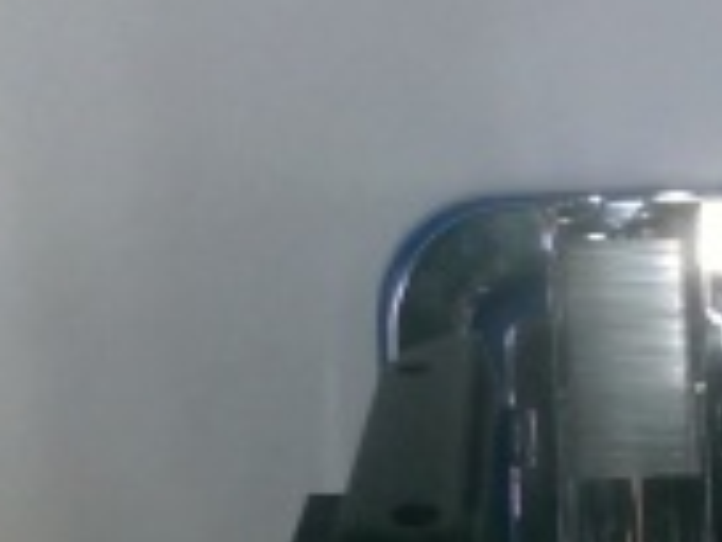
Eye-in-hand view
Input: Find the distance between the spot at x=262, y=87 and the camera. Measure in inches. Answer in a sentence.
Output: Looking through the camera, the spot at x=262, y=87 is about 6.3 in away.
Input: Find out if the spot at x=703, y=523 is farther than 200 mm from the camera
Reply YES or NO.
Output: NO.
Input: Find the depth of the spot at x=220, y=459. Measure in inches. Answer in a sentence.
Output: The spot at x=220, y=459 is at a depth of 6.0 in.
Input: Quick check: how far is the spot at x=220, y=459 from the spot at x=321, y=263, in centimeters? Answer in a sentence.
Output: The vector from the spot at x=220, y=459 to the spot at x=321, y=263 has a length of 2.9 cm.
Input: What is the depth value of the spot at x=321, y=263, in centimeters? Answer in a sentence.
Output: The camera sees the spot at x=321, y=263 at a depth of 15.4 cm.
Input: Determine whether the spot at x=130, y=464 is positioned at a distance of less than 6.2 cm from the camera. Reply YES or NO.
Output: NO.
